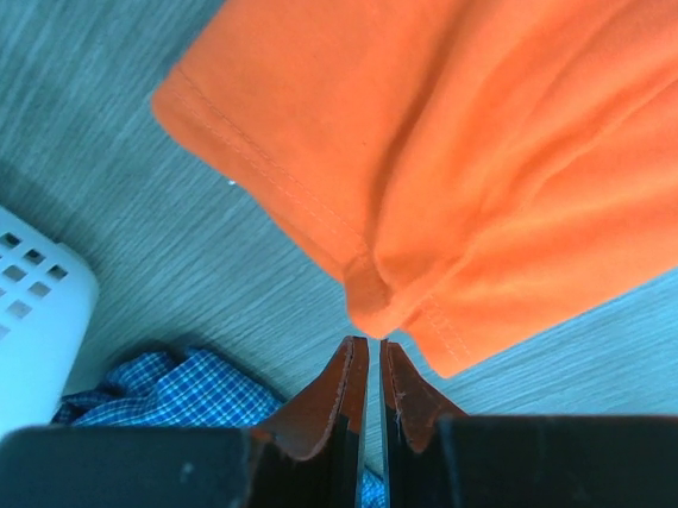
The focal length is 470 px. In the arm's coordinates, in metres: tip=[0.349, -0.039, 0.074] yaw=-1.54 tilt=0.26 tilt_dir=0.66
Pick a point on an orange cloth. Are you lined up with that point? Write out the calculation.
Orange cloth: at (493, 165)
Spot straight below the gripper: (390, 257)
Error right in the image ≈ 0.035 m
Error up in the image ≈ 0.039 m
Image right, in the arm's axes = (cos(yaw), sin(yaw)) = (cos(-1.54), sin(-1.54)) = (0.031, -1.000)
Image up, in the arm's axes = (-sin(yaw), cos(yaw)) = (1.000, 0.031)
Move = error right * image right + error up * image up = 0.035 * (0.031, -1.000) + 0.039 * (1.000, 0.031) = (0.040, -0.034) m
Target = tip + move = (0.349, -0.039) + (0.040, -0.034) = (0.389, -0.073) m
Length of the move = sqrt(0.040^2 + (-0.034)^2) = 0.052 m
Lined up (within 0.02 m)? 0.052 >= 0.02, so no
